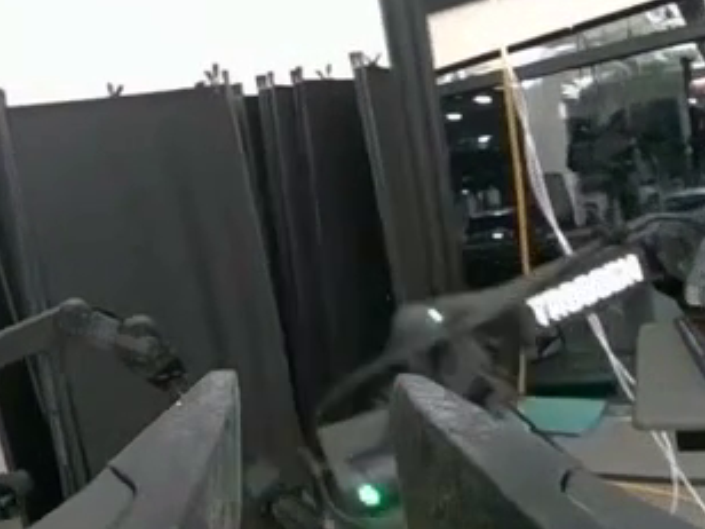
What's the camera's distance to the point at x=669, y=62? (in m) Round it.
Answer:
3.57
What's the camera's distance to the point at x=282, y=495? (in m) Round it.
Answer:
0.92
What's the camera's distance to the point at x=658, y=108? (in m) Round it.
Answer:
3.62
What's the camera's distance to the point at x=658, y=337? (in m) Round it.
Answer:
1.61
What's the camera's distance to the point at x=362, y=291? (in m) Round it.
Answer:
3.19
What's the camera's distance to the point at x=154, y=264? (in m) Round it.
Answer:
2.54
